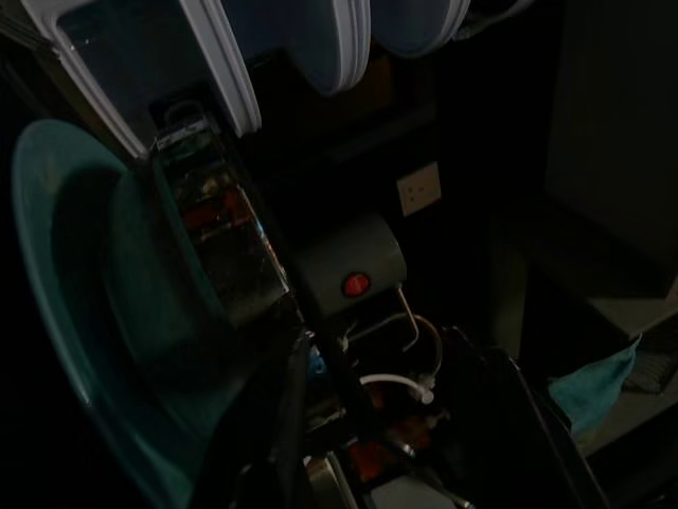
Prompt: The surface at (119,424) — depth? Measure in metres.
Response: 0.109 m

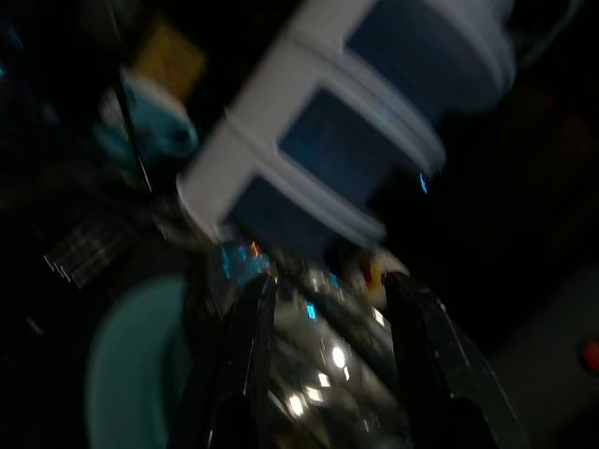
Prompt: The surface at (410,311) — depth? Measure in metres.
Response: 0.089 m

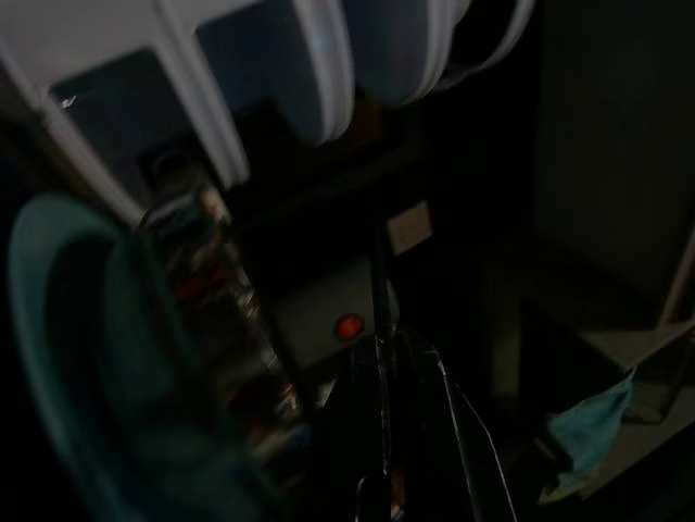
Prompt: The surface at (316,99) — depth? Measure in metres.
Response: 0.406 m

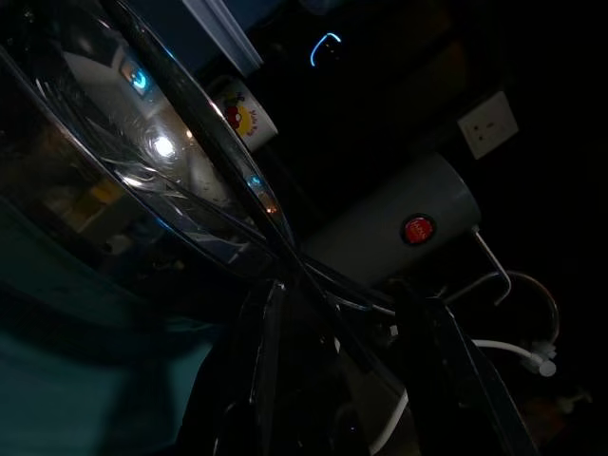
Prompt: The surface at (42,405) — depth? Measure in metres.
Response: 0.090 m

